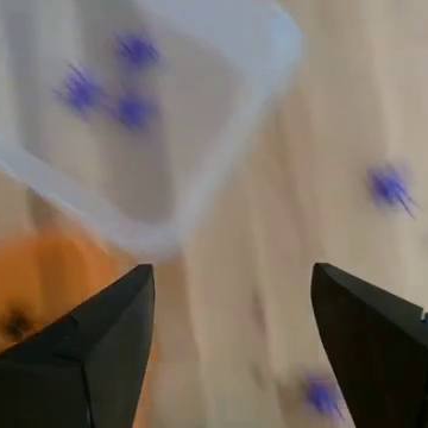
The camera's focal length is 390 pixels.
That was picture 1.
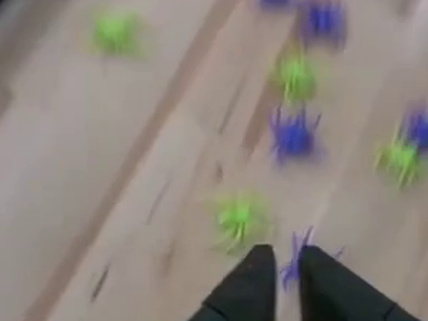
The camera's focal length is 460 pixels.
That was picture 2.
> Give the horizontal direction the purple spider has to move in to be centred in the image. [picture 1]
Left.
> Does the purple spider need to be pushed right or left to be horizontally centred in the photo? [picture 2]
Left.
